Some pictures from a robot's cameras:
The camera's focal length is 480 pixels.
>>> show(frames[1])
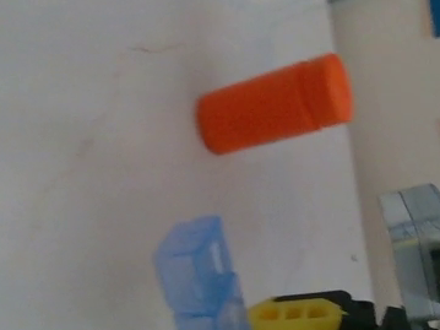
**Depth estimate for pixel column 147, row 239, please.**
The picture puts pixel column 147, row 239 at a depth of 31 centimeters.

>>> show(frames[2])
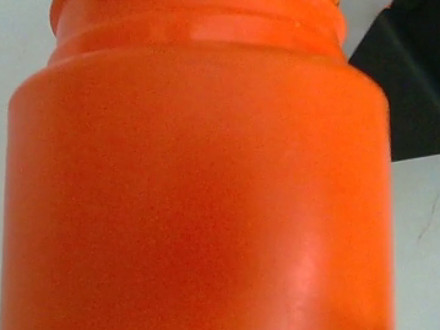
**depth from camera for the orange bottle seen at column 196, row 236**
The camera is separated from the orange bottle seen at column 196, row 236 by 5 centimeters.

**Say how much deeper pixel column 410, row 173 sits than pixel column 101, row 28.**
From the camera, pixel column 410, row 173 is more distant than pixel column 101, row 28 by 22 centimeters.

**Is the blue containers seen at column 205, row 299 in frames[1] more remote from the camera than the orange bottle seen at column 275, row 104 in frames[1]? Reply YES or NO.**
NO

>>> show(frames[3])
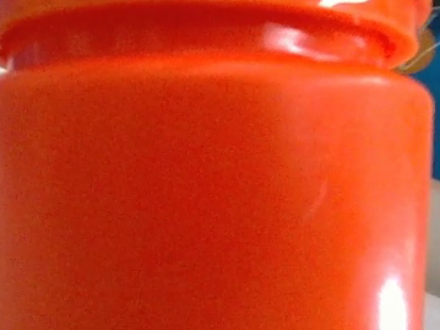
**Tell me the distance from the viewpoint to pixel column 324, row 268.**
The estimated depth of pixel column 324, row 268 from the camera is 5 centimeters.

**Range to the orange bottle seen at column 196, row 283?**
Along the camera's viewing axis, the orange bottle seen at column 196, row 283 is 5 centimeters out.

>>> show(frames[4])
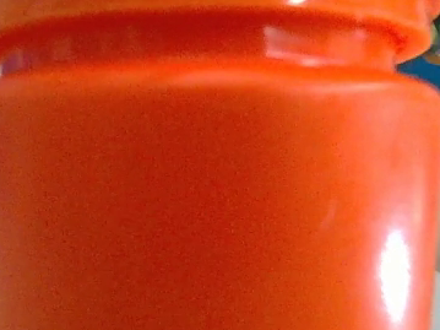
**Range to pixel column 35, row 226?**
Seen from the camera, pixel column 35, row 226 lies at a depth of 5 centimeters.

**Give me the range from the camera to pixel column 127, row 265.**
In camera coordinates, pixel column 127, row 265 has a depth of 5 centimeters.

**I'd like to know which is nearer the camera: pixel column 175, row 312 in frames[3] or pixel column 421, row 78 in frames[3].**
Checking pixel column 175, row 312 in frames[3] against pixel column 421, row 78 in frames[3], the one with less depth is pixel column 175, row 312 in frames[3].

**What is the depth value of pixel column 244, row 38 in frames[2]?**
From where the picture was taken, pixel column 244, row 38 in frames[2] is about 6 centimeters away.

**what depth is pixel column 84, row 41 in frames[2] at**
Pixel column 84, row 41 in frames[2] appears at a camera distance of 6 centimeters.

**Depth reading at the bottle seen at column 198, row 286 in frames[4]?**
In camera coordinates, the bottle seen at column 198, row 286 in frames[4] has a depth of 5 centimeters.

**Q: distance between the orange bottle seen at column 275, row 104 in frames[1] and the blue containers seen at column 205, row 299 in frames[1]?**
A straight line from the orange bottle seen at column 275, row 104 in frames[1] to the blue containers seen at column 205, row 299 in frames[1] would be 20 centimeters long.

